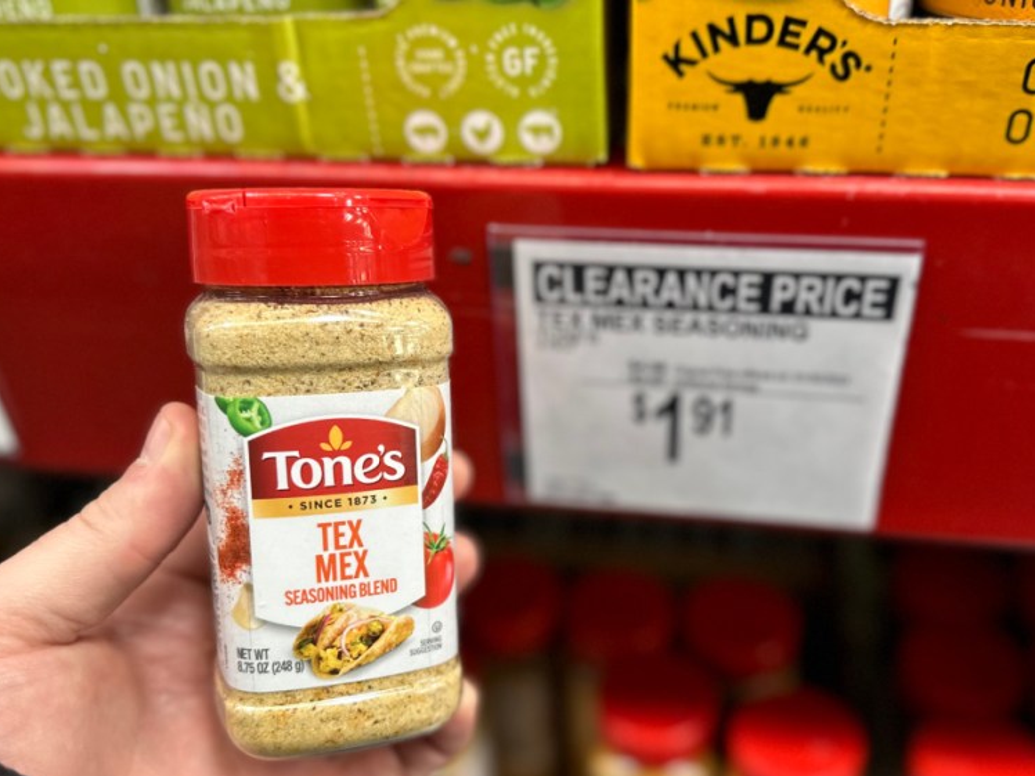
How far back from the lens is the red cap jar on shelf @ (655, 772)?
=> The camera is 522 millimetres from the red cap jar on shelf @ (655, 772).
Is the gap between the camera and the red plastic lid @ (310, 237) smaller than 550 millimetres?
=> yes
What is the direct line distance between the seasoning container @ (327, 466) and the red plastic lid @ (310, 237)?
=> I get 64 millimetres.
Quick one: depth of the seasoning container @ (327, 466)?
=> The camera is 339 millimetres from the seasoning container @ (327, 466).
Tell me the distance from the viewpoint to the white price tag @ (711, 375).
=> The white price tag @ (711, 375) sits about 393 millimetres away.
